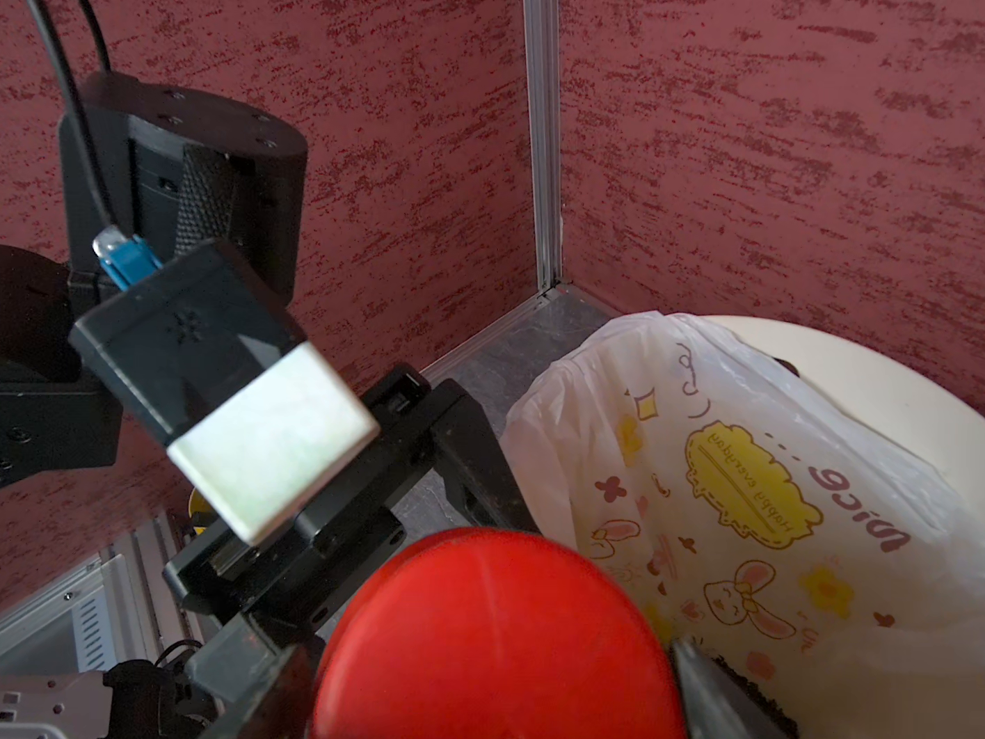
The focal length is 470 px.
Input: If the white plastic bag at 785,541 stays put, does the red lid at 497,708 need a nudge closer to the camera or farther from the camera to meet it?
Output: Farther
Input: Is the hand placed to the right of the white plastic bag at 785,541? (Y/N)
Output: N
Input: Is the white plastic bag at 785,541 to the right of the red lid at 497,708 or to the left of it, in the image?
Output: Right
